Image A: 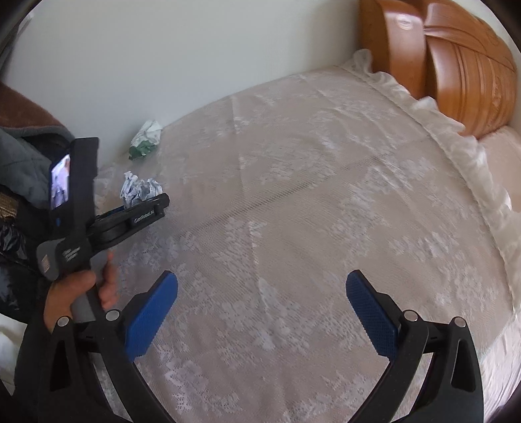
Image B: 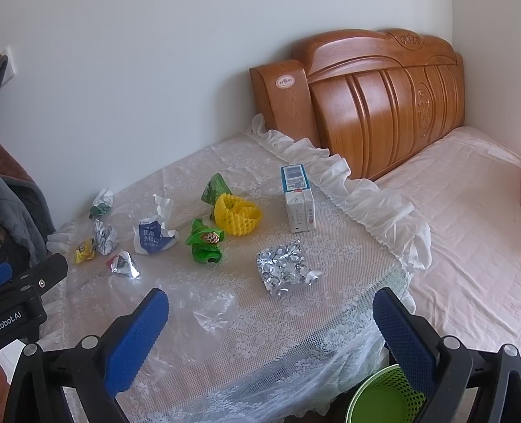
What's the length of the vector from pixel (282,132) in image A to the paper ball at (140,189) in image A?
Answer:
Roughly 21.2 centimeters
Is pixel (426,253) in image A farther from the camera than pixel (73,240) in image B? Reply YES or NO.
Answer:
NO
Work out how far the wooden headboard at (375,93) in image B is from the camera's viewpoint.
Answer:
Roughly 72.7 centimeters
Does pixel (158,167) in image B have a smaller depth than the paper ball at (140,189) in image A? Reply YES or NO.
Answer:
NO
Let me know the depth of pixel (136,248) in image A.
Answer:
Roughly 24.7 centimeters
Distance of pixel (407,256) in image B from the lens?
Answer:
Roughly 32.7 centimeters
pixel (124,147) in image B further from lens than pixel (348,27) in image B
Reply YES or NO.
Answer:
NO
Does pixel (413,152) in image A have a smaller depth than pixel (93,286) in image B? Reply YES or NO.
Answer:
YES
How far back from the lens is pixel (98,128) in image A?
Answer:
Roughly 33.2 centimeters
